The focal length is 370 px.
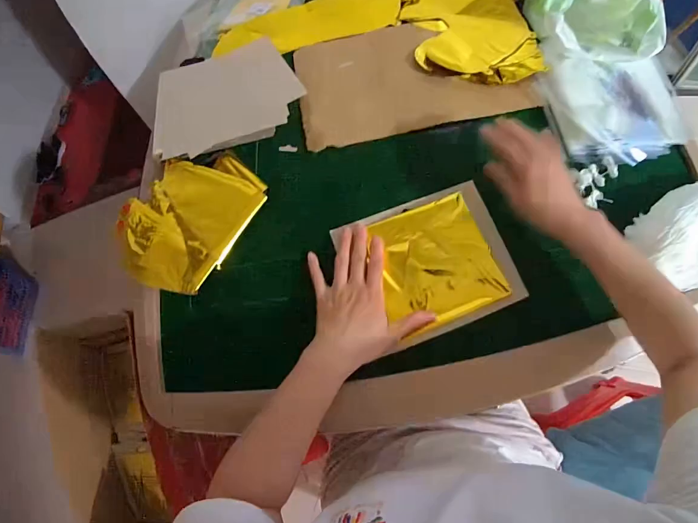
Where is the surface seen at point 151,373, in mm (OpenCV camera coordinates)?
(-273, 152, 435)

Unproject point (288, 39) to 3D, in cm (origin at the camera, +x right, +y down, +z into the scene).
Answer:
(-12.8, -39.5, 57.9)

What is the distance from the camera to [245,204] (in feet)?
1.528

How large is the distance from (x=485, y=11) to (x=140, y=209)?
0.686 m

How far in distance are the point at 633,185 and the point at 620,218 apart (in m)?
0.065

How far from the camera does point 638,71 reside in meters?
0.423

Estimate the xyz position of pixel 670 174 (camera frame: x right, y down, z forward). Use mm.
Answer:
(487, -128, 394)

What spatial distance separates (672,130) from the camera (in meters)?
0.392

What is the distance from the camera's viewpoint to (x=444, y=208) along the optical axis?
1.416 feet

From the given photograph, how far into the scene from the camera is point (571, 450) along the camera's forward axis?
1.612ft

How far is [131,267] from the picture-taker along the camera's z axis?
478 millimetres

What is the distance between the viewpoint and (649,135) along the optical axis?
15.55 inches

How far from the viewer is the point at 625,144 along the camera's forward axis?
389 millimetres

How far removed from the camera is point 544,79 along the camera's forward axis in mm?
474

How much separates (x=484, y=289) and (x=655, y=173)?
340 millimetres

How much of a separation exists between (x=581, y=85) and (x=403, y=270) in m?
0.416
